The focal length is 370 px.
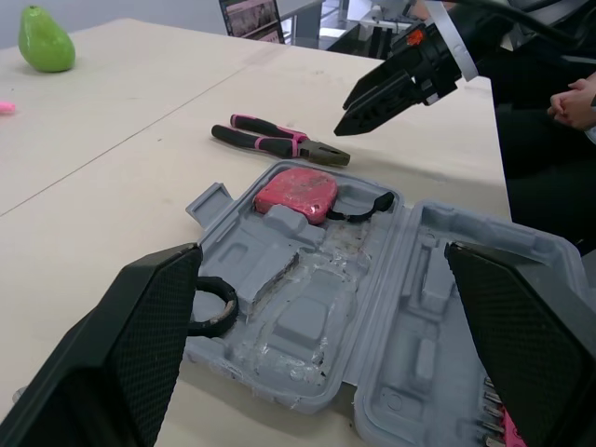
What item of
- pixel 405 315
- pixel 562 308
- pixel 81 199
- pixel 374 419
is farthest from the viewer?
pixel 81 199

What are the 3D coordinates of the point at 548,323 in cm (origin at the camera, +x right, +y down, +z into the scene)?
(4.3, 1.7, 6.2)

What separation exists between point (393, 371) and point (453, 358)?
0.038 metres

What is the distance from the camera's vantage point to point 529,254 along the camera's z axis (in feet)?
0.906

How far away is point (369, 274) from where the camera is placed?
25.0 cm

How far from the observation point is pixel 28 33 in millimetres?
519

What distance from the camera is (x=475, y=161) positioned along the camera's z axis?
40.8cm

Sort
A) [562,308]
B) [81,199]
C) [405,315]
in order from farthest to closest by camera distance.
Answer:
[81,199]
[405,315]
[562,308]

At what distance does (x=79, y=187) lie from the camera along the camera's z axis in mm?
332

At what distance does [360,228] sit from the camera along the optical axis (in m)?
0.291

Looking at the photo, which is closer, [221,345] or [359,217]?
[221,345]

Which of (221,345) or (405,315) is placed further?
(405,315)

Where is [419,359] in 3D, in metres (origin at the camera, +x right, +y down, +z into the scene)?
(0.068, 0.075, 0.200)

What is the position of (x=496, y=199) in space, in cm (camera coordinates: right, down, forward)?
(19.3, -2.4, 35.0)

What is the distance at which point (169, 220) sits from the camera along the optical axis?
0.995 ft

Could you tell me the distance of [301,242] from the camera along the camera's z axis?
27.2 cm

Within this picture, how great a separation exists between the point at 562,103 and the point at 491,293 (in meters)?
0.949

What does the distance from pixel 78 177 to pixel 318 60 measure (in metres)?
0.483

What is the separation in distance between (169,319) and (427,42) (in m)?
0.290

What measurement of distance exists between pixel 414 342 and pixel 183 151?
301 mm

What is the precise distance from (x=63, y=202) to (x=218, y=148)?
0.516 feet

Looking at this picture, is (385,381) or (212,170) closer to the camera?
(385,381)

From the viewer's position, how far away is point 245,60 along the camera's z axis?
2.140ft
